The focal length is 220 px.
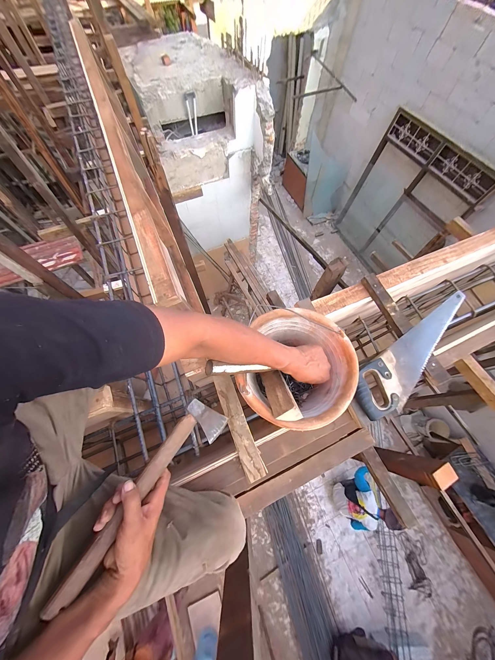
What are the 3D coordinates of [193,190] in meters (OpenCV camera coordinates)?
(-0.356, -0.921, 1.439)

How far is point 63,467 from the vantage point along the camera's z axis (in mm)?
370

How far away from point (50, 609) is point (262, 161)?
3.044 meters

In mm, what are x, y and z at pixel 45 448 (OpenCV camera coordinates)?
(-343, 202, 370)

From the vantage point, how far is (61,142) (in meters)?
1.768

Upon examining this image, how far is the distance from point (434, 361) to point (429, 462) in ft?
1.155

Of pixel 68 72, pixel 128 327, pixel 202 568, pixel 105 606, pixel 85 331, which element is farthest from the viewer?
pixel 68 72

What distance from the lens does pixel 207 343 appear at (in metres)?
0.326

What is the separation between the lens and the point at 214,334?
326 millimetres

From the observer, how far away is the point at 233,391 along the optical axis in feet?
1.735

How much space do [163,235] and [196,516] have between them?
1.148 metres

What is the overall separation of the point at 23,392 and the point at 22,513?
0.136m

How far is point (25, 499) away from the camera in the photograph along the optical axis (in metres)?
0.206

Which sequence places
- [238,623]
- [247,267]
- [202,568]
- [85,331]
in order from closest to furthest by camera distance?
[85,331], [202,568], [238,623], [247,267]

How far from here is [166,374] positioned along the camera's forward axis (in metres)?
0.925

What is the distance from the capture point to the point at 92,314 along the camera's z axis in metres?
0.206

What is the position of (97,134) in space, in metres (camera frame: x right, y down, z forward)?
(-1.017, -1.327, 1.479)

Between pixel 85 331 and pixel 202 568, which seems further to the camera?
pixel 202 568

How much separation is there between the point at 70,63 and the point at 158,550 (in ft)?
8.668

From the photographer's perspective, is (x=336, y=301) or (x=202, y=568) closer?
(x=202, y=568)

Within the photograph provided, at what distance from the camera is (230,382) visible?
0.533 metres

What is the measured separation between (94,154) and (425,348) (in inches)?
75.33
